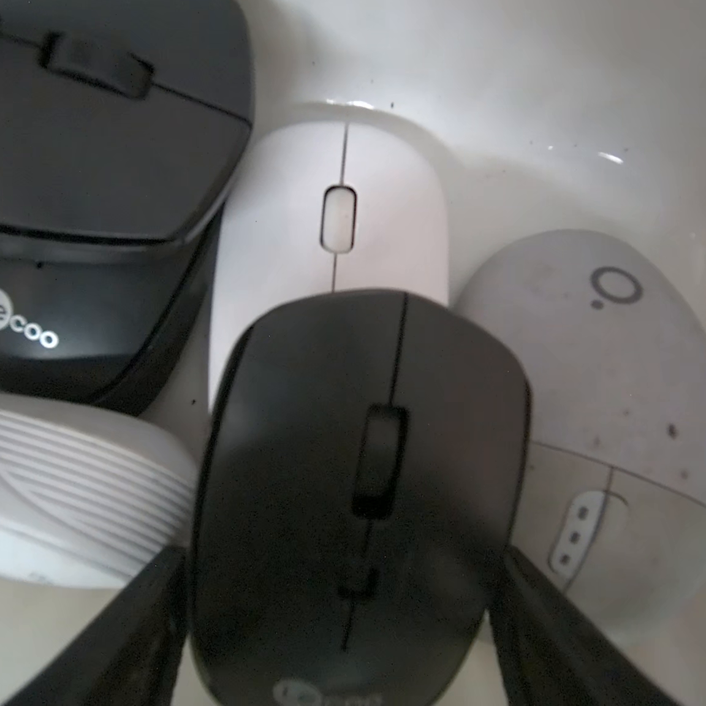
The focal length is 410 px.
Input: Fingertips to the plain white mouse near (335, 214), what's the distance?
Output: 7.8 cm
